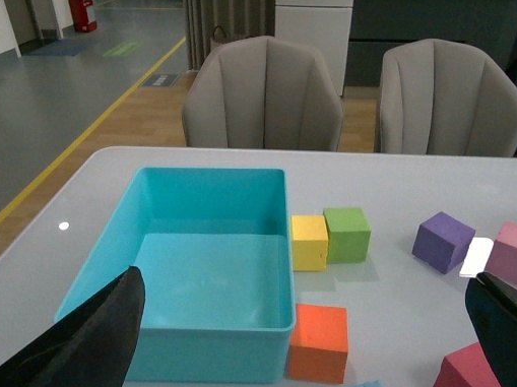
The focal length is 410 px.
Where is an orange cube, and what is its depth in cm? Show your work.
Pixel: (319, 339)
Edge pixels: (315, 381), (323, 306)
Size in the image = √((323 − 315)² + (381 − 306)²) = 75 px
Actual size ≈ 8.2 cm
Depth = focal length × actual size ÷ size in the image = 410 × 8.2 ÷ 75 = 44.8 cm
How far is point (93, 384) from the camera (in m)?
0.08
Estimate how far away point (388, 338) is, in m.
0.51
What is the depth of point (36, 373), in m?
0.07
